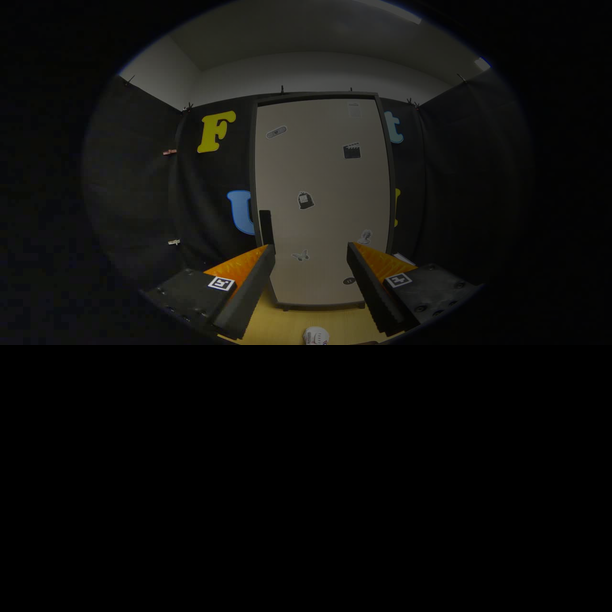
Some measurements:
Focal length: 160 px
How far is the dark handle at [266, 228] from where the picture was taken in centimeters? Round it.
39 centimetres
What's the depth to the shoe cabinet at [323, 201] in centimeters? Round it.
38 centimetres
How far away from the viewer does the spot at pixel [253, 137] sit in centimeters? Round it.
41 centimetres
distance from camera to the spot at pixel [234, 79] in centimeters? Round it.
93 centimetres
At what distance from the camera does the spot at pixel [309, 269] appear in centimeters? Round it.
38 centimetres
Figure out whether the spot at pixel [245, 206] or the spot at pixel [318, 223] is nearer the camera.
the spot at pixel [318, 223]
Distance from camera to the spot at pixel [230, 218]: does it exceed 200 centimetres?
no
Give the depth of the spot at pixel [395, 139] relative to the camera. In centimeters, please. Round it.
92 centimetres
